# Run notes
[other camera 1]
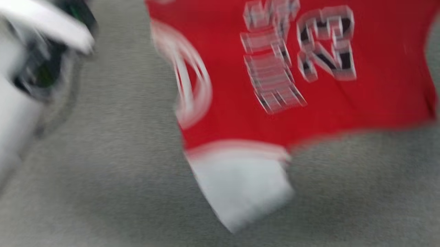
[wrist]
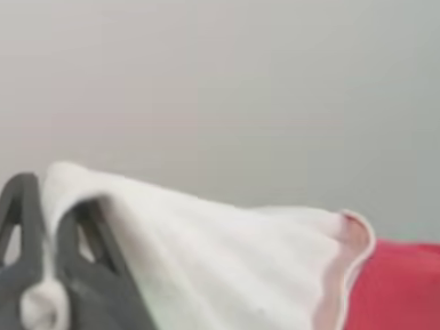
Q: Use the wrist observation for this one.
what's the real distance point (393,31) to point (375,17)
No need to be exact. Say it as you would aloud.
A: Three centimetres.
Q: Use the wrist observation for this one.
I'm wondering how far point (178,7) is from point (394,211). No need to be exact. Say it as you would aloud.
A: Forty-two centimetres.
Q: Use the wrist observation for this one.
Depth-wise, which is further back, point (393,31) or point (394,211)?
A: Point (394,211).
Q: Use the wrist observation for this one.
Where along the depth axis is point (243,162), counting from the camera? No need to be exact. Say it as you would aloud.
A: Fifty-three centimetres.
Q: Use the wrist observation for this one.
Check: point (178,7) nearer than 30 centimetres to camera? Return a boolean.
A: False
